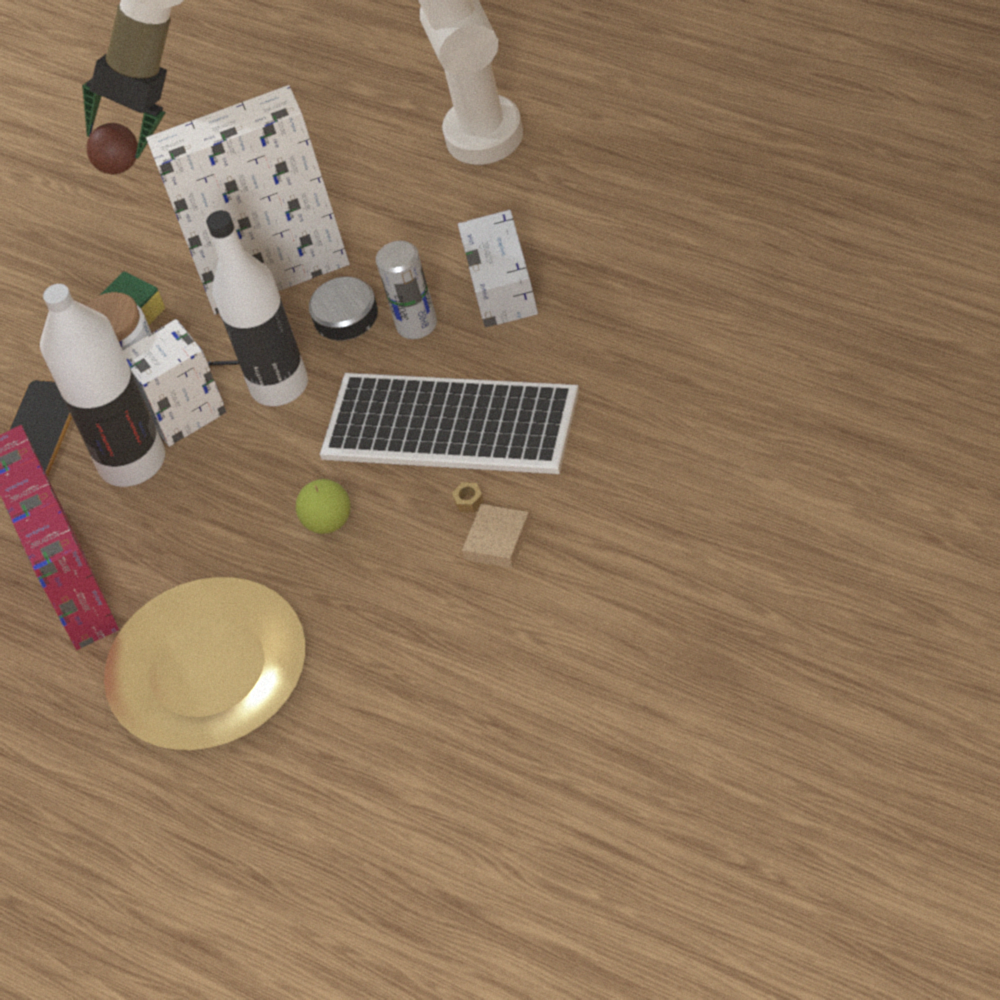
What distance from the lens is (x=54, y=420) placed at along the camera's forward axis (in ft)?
10.760

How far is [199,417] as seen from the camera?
10.588ft

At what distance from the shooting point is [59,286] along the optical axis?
9.819 ft

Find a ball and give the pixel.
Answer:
(112, 148)

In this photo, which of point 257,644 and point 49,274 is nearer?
point 257,644

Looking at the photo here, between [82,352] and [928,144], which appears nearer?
[82,352]

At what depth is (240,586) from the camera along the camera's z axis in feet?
10.041

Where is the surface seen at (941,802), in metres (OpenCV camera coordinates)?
(0.469, 0.322, 2.743)

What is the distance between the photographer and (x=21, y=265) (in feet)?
11.390

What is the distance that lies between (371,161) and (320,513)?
633 millimetres

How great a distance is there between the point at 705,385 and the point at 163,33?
79.4cm

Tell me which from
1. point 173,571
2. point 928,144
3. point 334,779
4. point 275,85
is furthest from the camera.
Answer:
point 275,85

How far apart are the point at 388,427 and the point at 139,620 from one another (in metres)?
0.388

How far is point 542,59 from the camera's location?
3.544 m

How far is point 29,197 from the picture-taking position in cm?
355.0

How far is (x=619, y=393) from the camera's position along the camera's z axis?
3.160 metres

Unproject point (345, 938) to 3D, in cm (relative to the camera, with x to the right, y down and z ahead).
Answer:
(-16.6, 47.0, 276.5)

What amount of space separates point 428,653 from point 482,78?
0.820 m

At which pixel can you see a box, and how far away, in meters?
[174,382], 3.163 meters
